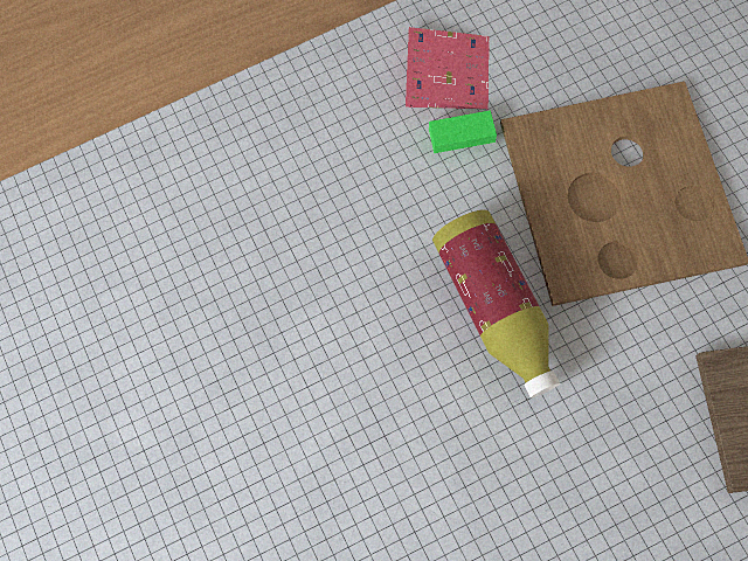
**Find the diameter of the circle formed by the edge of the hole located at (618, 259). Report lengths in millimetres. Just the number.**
39

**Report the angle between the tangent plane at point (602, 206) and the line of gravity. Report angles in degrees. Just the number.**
90

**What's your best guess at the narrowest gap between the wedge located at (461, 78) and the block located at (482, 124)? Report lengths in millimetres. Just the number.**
11

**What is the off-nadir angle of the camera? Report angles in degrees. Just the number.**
18

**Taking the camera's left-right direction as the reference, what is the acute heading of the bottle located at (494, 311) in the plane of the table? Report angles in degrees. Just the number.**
66

